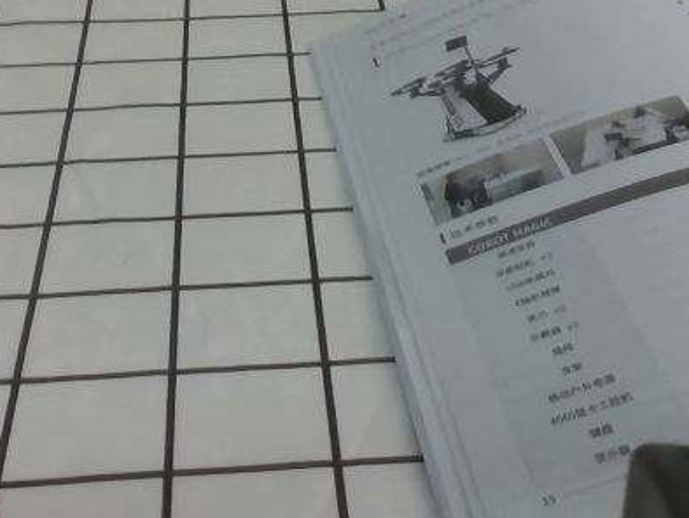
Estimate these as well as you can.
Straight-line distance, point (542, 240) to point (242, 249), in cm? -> 11.2 cm
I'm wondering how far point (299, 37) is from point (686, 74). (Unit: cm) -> 19.1 cm
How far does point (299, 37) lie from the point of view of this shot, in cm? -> 51.9 cm
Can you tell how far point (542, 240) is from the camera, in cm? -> 36.7 cm
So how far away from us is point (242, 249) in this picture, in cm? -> 39.9 cm
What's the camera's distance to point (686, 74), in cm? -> 40.8 cm
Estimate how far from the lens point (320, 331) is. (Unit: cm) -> 36.5 cm
